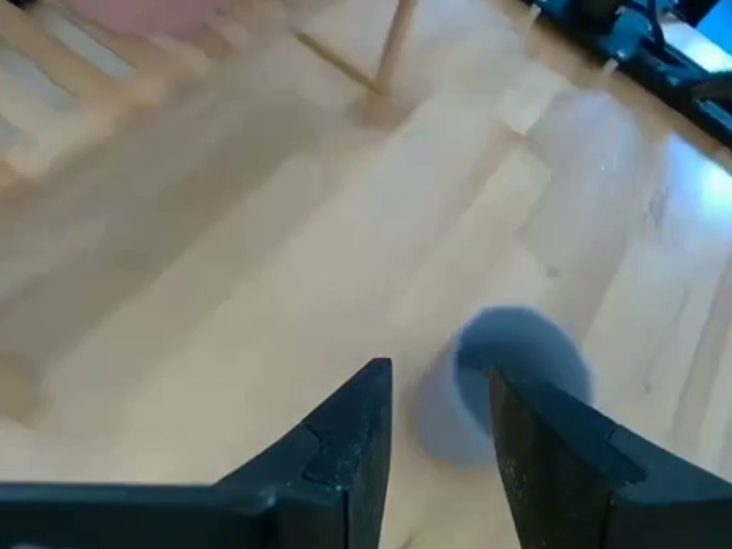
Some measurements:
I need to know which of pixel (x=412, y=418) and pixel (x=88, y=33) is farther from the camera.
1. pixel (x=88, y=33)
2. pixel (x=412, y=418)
2

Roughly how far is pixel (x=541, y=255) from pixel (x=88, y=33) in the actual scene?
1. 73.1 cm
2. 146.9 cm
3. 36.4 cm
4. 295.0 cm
3

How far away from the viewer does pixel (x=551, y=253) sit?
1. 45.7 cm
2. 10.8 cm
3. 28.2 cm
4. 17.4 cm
1

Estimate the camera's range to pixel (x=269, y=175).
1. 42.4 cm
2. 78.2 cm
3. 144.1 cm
1

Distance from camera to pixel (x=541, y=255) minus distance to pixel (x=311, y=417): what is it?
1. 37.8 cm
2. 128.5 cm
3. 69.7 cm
1

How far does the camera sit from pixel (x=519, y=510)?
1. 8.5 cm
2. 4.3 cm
1

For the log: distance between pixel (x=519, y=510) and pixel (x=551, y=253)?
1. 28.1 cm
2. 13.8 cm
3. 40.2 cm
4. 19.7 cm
3

